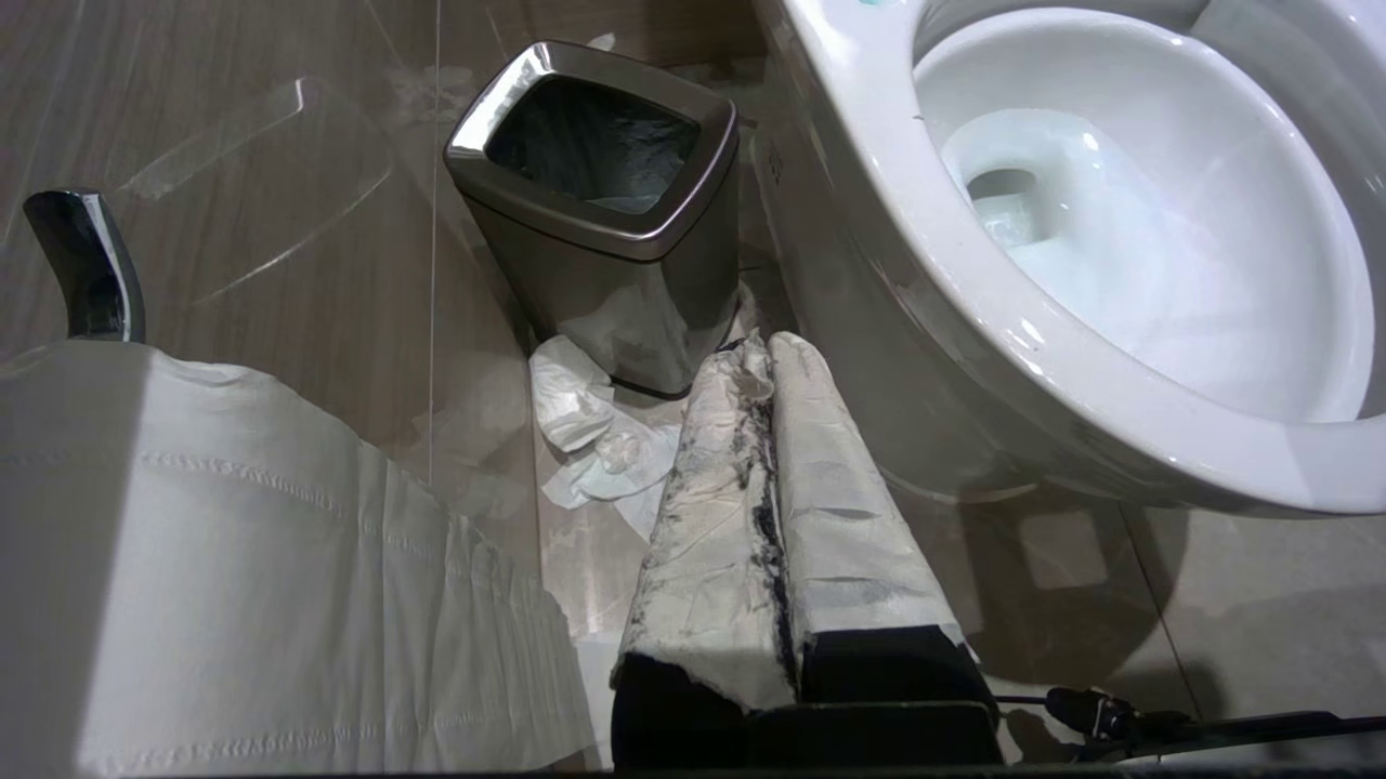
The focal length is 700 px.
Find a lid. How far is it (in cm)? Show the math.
Pixel: (589, 149)
Endpoints: (477, 97), (711, 197)
Apparent size = √((711 - 477)² + (197 - 97)²) = 254 px
True size ≈ 23.3 cm
Depth = focal length · true size / apparent size = 700 · 23.3 / 254 = 64.2 cm
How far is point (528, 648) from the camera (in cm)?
35.8
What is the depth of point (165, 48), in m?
0.312
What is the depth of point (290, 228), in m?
0.384
